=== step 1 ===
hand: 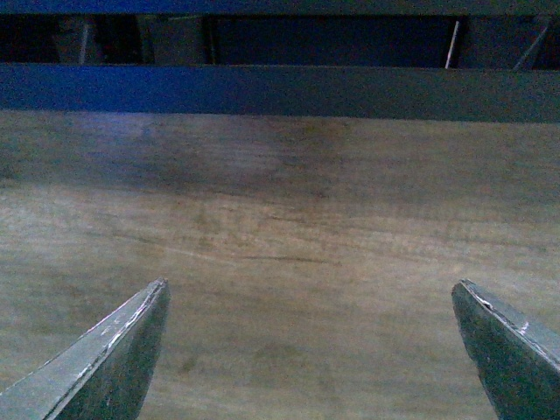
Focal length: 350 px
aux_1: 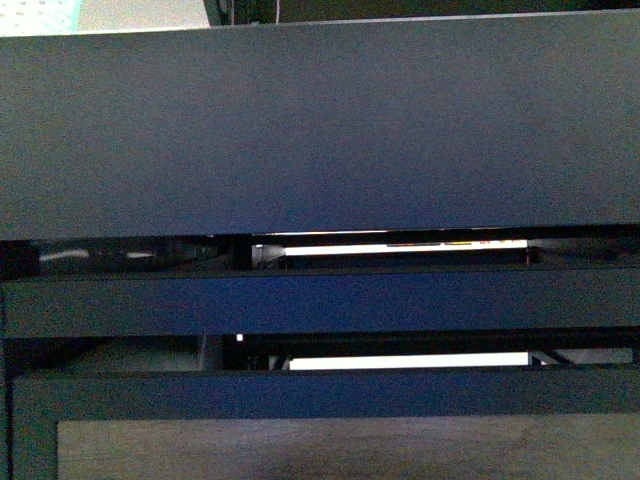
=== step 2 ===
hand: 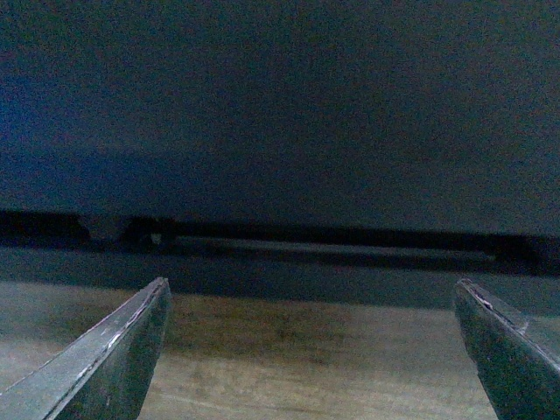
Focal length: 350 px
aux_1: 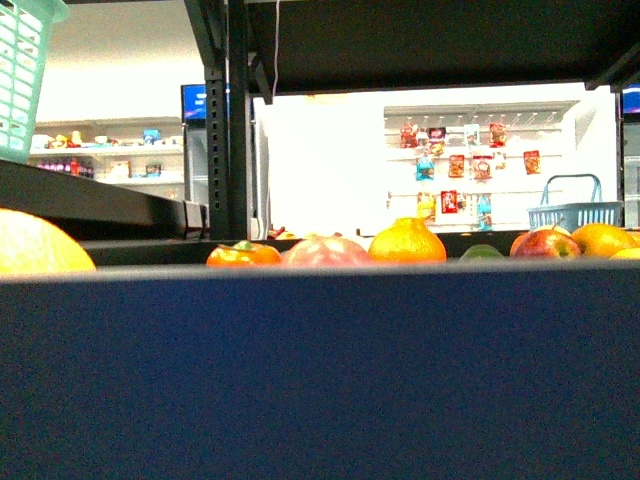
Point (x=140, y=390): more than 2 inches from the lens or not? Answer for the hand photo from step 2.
Yep.
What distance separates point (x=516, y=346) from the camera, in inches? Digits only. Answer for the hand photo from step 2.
3.0
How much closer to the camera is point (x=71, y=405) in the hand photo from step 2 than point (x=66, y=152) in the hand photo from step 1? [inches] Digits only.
8.1
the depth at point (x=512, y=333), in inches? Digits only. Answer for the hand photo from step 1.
3.0
